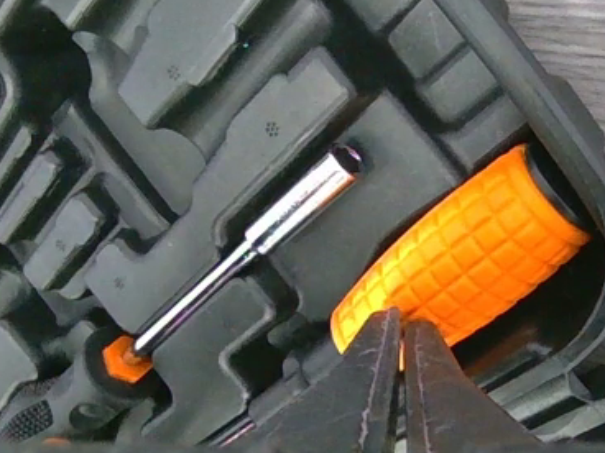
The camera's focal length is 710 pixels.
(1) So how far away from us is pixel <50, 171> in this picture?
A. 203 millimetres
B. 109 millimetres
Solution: A.
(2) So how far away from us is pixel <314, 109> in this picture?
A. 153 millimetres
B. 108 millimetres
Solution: A.
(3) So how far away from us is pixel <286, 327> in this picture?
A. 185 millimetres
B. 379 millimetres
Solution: A.
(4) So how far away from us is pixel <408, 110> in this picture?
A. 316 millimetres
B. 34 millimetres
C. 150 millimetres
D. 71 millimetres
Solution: C.
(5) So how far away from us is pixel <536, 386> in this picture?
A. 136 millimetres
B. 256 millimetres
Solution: A.
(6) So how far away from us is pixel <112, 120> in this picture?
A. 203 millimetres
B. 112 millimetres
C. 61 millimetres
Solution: A.
